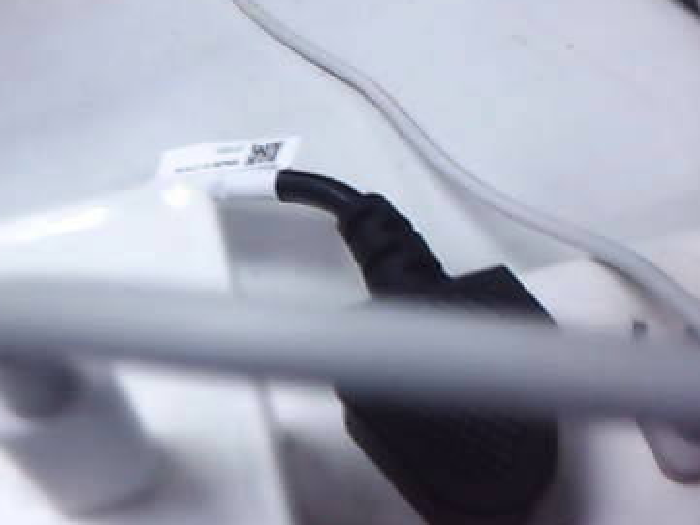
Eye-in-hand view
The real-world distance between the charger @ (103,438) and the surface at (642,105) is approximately 18.7 cm.
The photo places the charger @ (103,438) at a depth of 7.0 cm.
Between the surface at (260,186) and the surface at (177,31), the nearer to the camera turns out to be the surface at (260,186).
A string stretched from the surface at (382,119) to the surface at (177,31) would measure 6.8 cm.
